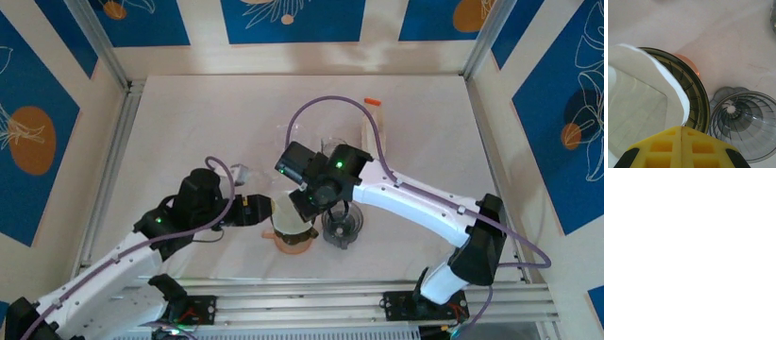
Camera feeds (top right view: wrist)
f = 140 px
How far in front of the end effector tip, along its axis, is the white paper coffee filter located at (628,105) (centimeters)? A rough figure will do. About 2 centimeters
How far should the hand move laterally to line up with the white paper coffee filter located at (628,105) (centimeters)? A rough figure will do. Left by 4 centimeters
